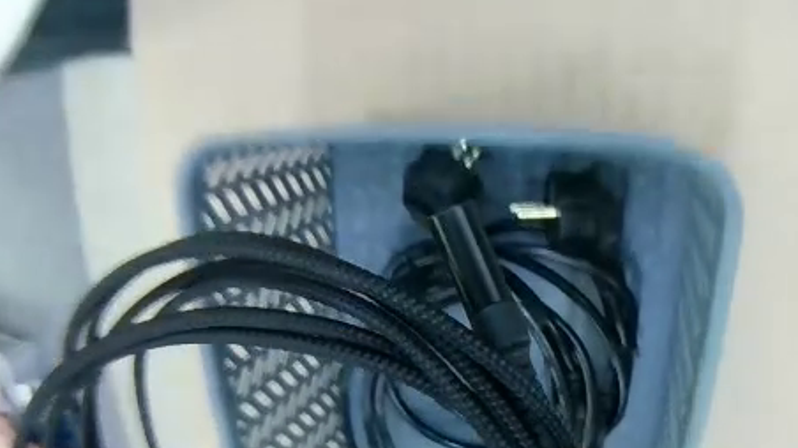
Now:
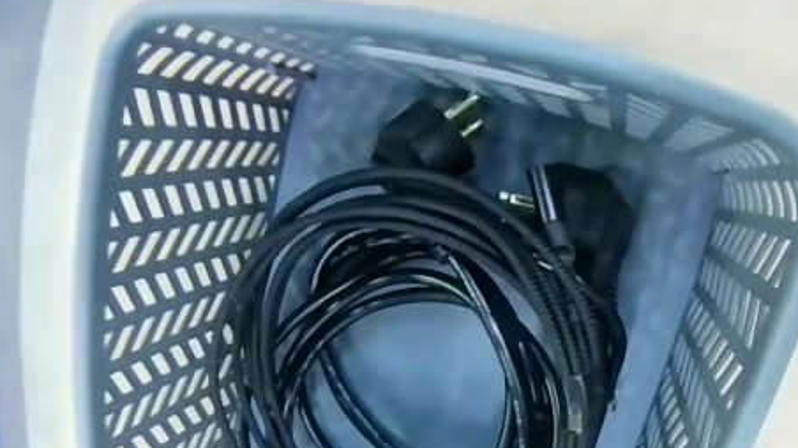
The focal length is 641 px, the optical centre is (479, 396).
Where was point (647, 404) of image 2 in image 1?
[665, 345]
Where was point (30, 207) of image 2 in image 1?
[90, 247]
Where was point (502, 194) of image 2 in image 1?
[512, 207]
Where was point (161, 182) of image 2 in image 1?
hidden
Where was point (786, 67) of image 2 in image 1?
[725, 48]
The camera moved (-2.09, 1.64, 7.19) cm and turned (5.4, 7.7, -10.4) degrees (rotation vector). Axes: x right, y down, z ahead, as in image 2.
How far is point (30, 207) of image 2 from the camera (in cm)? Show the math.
Match in image 1: (90, 247)
Lens distortion: too large to triangulate
Depth by eye ≈ 141.5 cm
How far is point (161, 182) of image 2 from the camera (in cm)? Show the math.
Match in image 1: hidden, so can't triangulate
Depth by eye ≈ 21.4 cm
